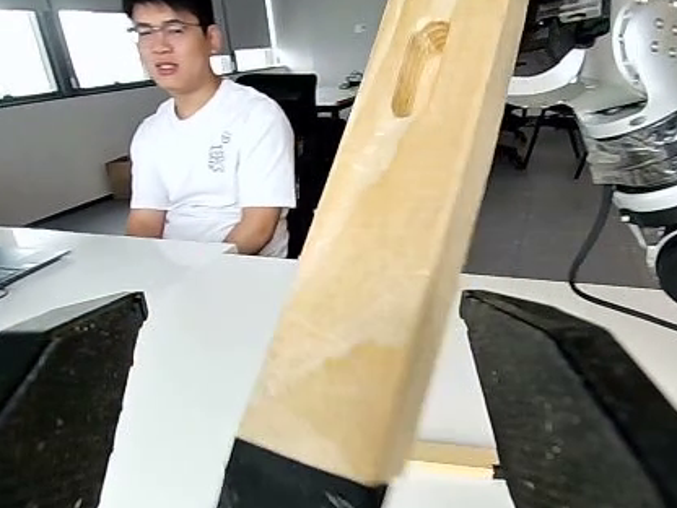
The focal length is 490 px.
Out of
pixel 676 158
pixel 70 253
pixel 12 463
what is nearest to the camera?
pixel 12 463

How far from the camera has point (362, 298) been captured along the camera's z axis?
0.357 ft

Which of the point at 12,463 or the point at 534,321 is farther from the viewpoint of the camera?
the point at 534,321

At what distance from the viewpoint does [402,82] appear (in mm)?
139

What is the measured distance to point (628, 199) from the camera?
0.36 m

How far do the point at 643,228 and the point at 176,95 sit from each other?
98.1 cm

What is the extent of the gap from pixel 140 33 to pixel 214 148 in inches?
10.65

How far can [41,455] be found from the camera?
6.0cm

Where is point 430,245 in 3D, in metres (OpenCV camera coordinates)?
(0.020, -0.002, 0.111)

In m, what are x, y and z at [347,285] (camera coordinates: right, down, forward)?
(0.002, 0.007, 0.111)

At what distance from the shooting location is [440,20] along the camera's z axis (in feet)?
0.49

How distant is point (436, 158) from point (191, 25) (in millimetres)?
1049

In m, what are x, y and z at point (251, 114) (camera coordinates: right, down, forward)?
(-0.197, -0.313, 1.109)

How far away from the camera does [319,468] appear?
0.307 ft

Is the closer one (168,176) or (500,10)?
(500,10)

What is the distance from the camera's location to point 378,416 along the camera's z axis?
97mm

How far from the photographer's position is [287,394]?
0.337 feet

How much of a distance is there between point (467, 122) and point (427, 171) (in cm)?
1.8

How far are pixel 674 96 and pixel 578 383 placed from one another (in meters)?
0.31

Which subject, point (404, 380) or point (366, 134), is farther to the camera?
point (366, 134)

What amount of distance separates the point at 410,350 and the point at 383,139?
57 mm

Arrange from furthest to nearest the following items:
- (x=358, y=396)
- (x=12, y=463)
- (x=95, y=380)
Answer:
1. (x=358, y=396)
2. (x=95, y=380)
3. (x=12, y=463)

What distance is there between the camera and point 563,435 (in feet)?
0.22
